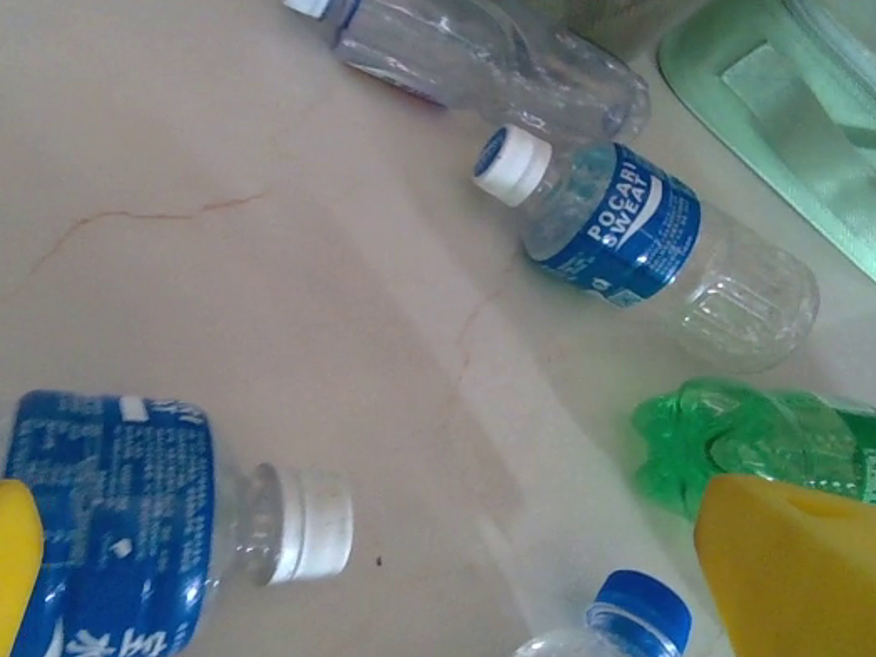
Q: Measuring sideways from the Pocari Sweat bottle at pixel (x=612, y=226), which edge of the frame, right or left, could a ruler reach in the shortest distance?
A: Right.
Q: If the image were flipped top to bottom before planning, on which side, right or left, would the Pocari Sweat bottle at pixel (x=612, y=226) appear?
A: Right.
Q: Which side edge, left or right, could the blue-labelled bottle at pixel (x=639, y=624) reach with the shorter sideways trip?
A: Right.
